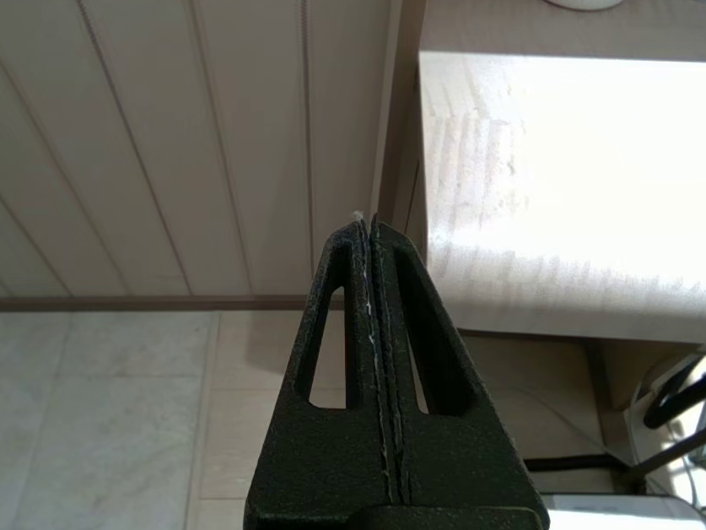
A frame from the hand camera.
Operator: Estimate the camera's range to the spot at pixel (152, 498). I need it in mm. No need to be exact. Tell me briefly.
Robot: About 783 millimeters.
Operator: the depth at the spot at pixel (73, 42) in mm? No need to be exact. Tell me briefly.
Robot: Roughly 550 millimeters.
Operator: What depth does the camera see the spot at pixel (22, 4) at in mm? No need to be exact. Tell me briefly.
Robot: Depth: 515 millimeters.
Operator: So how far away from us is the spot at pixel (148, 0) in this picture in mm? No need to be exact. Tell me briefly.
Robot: Close to 518 millimeters.
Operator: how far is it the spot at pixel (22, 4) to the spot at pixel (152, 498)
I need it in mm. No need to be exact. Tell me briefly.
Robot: About 658 millimeters, straight-line.
